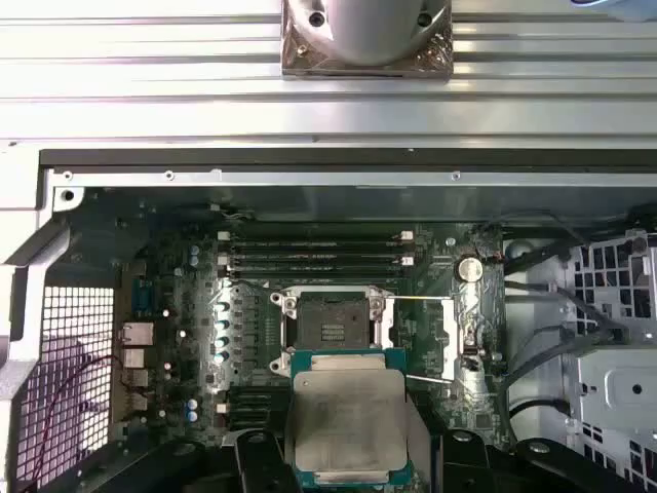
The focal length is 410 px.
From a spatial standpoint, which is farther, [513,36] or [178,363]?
[513,36]

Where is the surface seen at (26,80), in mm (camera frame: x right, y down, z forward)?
(-280, -159, 376)

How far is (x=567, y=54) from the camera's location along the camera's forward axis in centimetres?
37.3

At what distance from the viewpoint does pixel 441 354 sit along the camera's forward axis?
332mm

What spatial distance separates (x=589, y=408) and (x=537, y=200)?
0.134m

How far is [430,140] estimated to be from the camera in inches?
14.78

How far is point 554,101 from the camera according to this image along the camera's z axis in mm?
371

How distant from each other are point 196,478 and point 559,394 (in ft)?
1.110

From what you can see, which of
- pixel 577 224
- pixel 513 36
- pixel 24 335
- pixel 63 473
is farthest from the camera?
pixel 513 36

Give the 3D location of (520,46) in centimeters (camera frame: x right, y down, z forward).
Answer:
(18.2, -19.0, 37.6)

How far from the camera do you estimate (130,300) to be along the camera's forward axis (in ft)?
1.061

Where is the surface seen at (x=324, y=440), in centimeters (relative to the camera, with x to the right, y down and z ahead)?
(0.0, 7.2, 15.5)

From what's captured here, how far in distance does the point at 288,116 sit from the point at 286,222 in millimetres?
107

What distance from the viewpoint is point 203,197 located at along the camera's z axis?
0.905 feet

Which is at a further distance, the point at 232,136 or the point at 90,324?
the point at 232,136

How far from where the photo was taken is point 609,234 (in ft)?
1.026

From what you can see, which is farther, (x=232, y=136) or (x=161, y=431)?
(x=232, y=136)

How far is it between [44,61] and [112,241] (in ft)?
0.807

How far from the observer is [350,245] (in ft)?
1.115

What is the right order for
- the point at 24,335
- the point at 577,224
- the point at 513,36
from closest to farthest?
the point at 24,335 < the point at 577,224 < the point at 513,36

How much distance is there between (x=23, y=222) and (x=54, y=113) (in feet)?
0.779

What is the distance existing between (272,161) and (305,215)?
5.36 inches

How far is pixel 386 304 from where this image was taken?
332 mm
